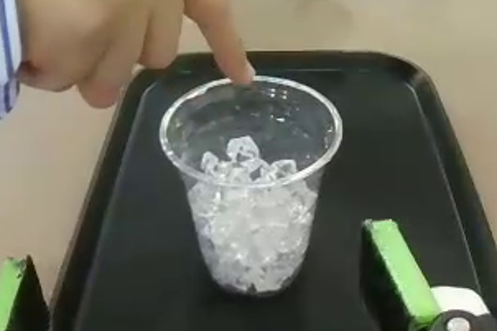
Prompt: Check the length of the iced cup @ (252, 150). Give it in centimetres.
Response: 11.7 cm

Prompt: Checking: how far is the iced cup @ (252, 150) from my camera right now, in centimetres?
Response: 34.6 cm

